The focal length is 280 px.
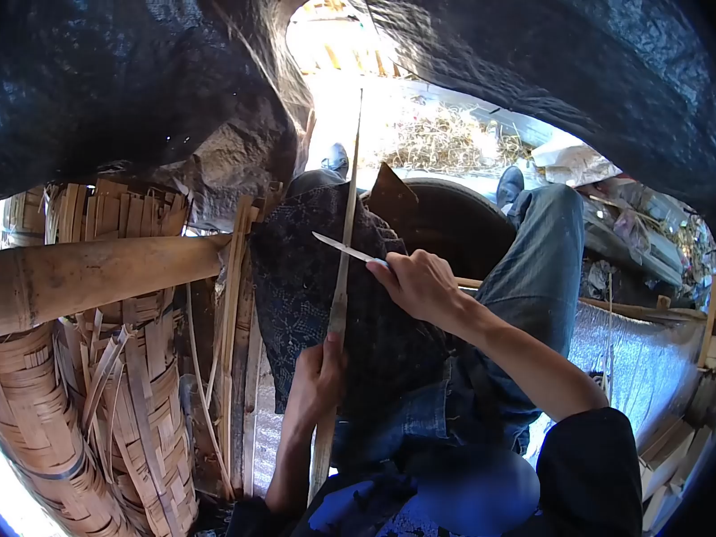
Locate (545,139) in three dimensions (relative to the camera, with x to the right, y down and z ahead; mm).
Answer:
(805, -524, 861)

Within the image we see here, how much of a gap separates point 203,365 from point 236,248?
0.332 metres

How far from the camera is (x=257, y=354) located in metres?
0.512

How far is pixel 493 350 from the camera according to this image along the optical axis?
0.952 ft

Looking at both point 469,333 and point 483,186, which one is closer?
point 469,333

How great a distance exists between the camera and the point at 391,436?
28.5 cm

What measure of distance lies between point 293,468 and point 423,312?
25.7 cm

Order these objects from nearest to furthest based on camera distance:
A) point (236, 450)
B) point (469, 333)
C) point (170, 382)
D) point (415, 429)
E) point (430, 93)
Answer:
point (415, 429) → point (469, 333) → point (170, 382) → point (236, 450) → point (430, 93)

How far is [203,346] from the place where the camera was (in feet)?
1.881

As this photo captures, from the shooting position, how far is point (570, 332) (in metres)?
0.326

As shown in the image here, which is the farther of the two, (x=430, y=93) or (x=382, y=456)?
(x=430, y=93)

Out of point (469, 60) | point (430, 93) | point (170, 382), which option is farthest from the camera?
point (430, 93)

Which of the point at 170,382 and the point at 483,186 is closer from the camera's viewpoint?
the point at 170,382

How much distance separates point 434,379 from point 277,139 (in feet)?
1.742

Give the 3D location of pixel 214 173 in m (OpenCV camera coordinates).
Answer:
(-0.389, -0.257, 0.643)

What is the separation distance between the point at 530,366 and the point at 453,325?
0.115 metres

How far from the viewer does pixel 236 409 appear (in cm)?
53.0

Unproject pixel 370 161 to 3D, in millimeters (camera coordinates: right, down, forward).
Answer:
(49, -389, 953)

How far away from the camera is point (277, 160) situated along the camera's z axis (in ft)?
1.913

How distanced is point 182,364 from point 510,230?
91.0 cm

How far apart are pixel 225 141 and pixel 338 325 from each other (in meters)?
0.497

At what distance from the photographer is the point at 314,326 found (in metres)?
0.356

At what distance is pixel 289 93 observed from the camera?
20.94 inches
